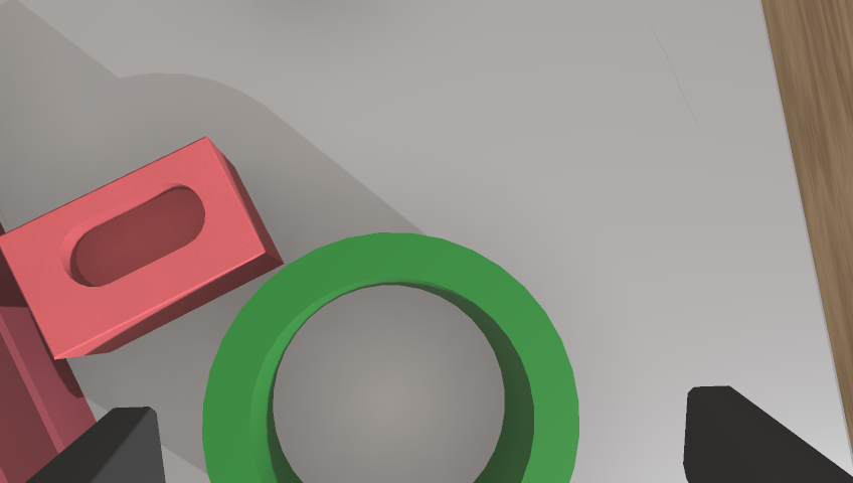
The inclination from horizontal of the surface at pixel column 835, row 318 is 90°.
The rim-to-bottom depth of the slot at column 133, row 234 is 1.1 cm.
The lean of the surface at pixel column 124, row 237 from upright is 90°.
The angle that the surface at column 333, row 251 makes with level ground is 0°.
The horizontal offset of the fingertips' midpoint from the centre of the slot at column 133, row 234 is 8.5 cm.
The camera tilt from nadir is 7°.
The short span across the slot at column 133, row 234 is 1.8 cm.
